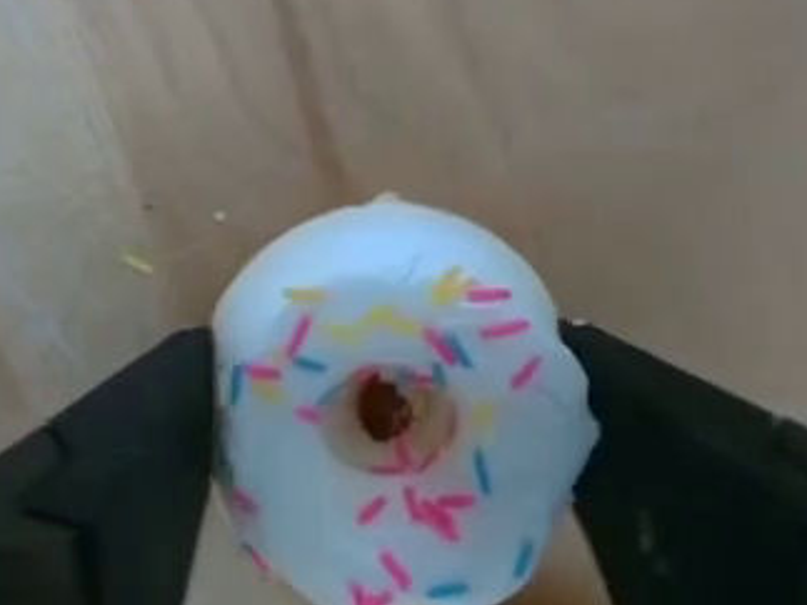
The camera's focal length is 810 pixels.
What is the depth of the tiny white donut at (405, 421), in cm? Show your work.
True size ≈ 4.0 cm
Edges: (221, 456), (581, 371)
Size in pixels = √((581 - 221)² + (456 - 371)²) = 370 px
Distance = focal length × true size / size in pixels = 810 × 4.0 / 370 = 8.8 cm
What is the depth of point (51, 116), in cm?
9.8
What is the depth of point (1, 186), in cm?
9.9
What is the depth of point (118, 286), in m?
0.102
